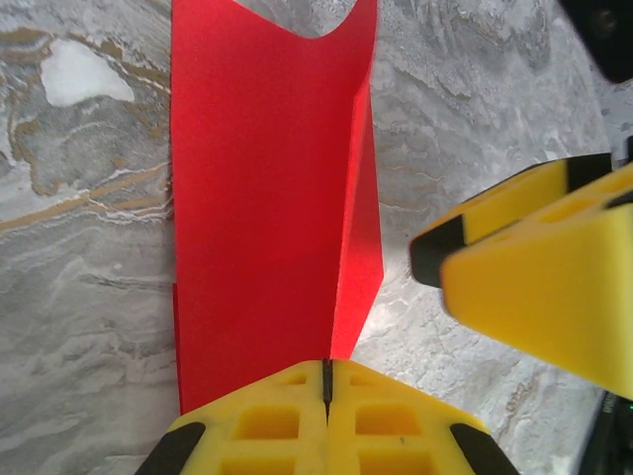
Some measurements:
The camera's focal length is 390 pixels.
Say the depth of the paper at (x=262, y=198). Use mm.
134 mm
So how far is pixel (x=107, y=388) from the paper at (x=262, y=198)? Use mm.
72 mm
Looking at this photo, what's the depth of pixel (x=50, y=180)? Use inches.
3.7 in
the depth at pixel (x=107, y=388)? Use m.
0.096 m
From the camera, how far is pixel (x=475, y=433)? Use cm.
6.0 cm
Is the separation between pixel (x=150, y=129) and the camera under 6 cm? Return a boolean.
false
